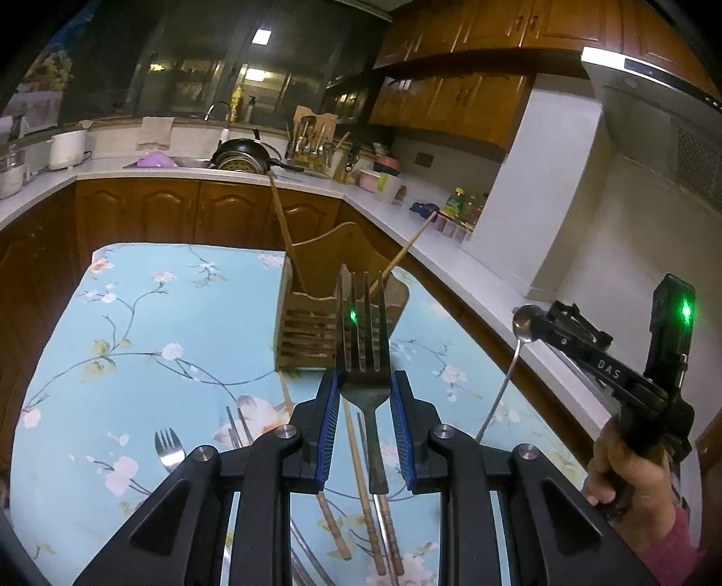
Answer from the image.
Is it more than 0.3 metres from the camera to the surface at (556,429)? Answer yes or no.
yes
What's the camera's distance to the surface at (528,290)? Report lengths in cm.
Roughly 82.0 centimetres.
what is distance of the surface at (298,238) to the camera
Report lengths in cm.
Approximately 136.6 centimetres.
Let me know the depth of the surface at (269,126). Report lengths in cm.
About 144.9 centimetres from the camera.
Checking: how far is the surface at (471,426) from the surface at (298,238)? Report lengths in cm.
Straight line: 124.5 centimetres.
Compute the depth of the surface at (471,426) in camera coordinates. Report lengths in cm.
The depth is 35.7 centimetres.
